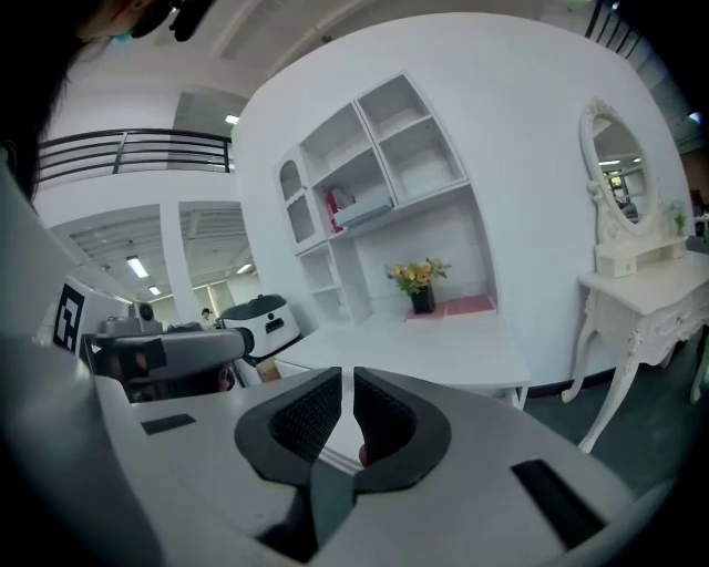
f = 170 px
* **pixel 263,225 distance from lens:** 153 cm.
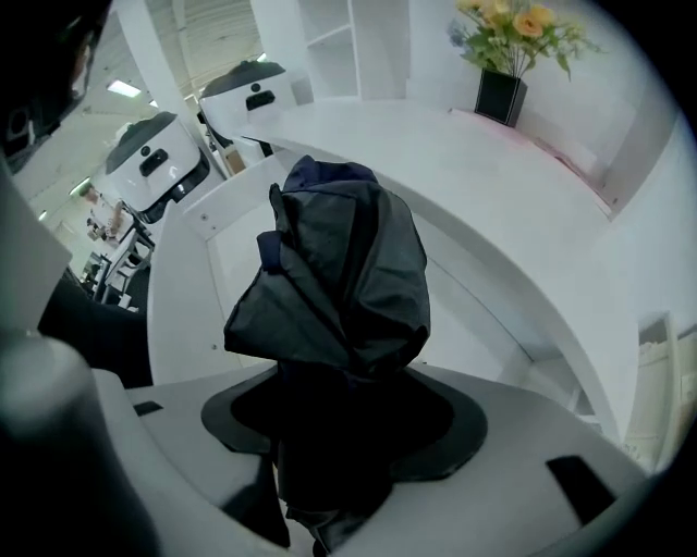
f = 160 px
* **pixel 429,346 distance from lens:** 17 cm.
